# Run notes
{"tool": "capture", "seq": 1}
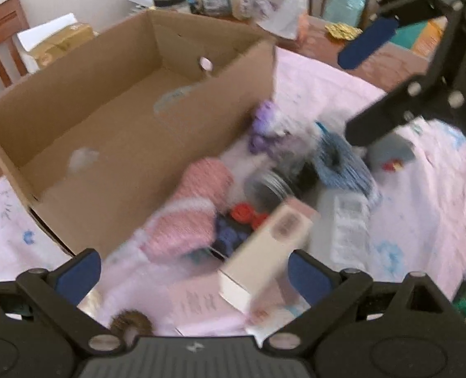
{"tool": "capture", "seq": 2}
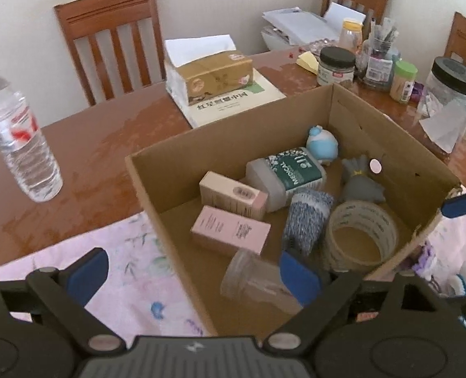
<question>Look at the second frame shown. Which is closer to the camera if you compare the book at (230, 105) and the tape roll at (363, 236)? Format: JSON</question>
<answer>{"result": "tape roll"}</answer>
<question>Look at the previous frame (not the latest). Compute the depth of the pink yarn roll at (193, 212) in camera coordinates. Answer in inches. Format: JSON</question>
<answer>{"result_in": 9.1}</answer>
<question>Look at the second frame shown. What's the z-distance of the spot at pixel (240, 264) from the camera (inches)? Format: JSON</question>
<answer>{"result_in": 10.9}</answer>
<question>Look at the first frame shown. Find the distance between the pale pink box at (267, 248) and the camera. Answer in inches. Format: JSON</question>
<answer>{"result_in": 7.6}</answer>
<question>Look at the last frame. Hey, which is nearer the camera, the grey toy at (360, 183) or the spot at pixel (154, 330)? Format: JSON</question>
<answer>{"result": "spot at pixel (154, 330)"}</answer>
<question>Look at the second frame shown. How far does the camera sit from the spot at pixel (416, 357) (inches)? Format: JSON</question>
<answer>{"result_in": 1.9}</answer>
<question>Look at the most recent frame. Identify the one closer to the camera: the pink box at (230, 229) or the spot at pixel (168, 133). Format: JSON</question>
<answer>{"result": "pink box at (230, 229)"}</answer>
